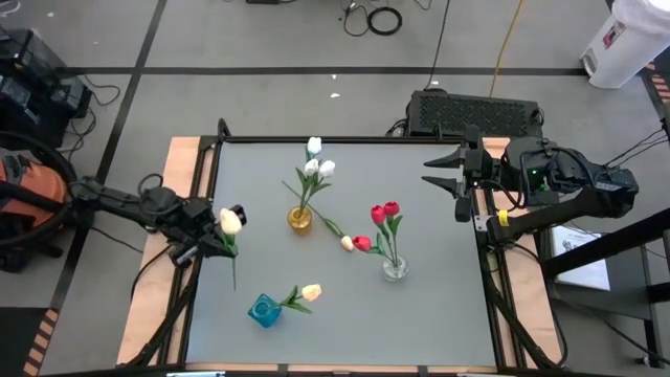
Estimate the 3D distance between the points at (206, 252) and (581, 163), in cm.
73.6
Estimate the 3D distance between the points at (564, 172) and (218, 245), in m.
0.664
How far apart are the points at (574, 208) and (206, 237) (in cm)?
83.1
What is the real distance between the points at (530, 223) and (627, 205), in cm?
20.4
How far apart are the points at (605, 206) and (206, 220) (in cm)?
86.7
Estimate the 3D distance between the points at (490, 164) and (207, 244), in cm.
57.4
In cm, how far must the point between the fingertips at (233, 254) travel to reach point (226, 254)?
1.7
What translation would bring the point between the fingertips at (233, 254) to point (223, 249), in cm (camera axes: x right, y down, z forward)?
-2.1, -1.1, 0.0
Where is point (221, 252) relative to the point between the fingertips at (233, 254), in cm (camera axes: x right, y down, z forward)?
-2.9, -0.3, 0.9
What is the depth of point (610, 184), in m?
0.622
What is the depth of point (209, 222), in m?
0.723
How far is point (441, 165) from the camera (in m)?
0.690
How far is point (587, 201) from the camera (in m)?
0.753
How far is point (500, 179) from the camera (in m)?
0.608
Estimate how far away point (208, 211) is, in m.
0.705
